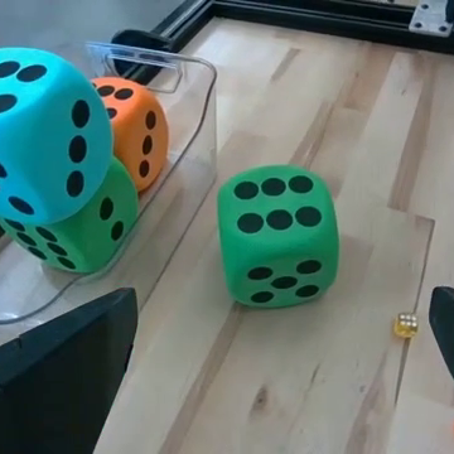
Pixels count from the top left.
Q1. pointing at the orange-red die at [135, 111]: required horizontal and vertical move
A1. Left 0.108 m / up 0.033 m

Q2. Along the tool's pointing axis, how far past the tip is the orange-red die at [135, 111]?
A2. 0.262 m

